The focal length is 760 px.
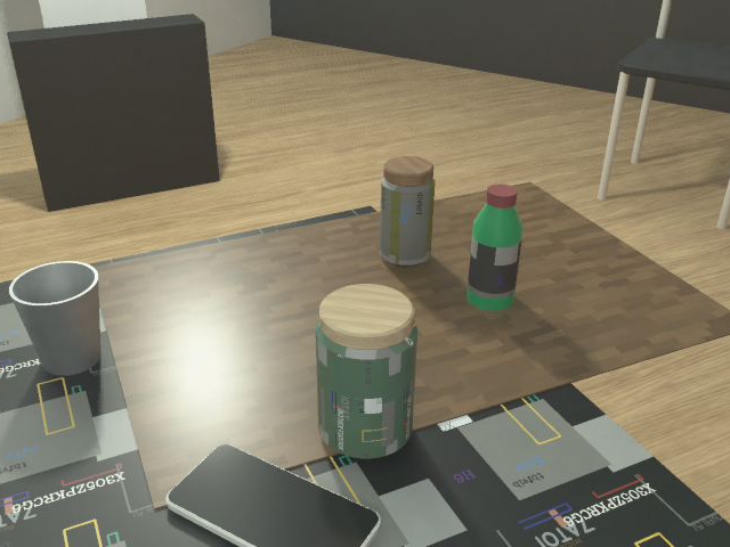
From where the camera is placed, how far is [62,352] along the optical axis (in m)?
0.695

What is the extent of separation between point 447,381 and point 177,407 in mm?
247

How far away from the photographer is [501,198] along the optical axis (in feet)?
2.485

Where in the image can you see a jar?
(365, 369)

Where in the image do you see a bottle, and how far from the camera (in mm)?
(495, 251), 776 mm

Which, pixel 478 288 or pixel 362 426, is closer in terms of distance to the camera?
pixel 362 426

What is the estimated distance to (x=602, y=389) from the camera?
173.8 cm

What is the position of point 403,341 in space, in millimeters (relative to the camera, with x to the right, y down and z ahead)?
(29, 51, 576)

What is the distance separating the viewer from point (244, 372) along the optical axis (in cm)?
71.8

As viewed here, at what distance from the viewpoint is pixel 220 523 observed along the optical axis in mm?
553

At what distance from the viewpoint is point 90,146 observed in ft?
8.022

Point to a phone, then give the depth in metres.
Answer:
(268, 505), 0.568 metres

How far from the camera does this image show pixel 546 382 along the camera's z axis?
711 mm

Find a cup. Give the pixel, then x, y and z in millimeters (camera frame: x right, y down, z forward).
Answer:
[61,323], at (-272, 44, 674)

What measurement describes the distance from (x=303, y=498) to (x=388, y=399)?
0.098m

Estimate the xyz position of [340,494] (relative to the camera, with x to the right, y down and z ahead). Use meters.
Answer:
(-0.019, 0.172, 0.592)

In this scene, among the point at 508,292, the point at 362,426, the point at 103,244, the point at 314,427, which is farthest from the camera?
the point at 103,244

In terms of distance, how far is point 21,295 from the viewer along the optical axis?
2.291 ft

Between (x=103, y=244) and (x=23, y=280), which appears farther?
(x=103, y=244)

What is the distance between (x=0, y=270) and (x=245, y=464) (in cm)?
183.2

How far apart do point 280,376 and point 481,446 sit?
0.198 meters
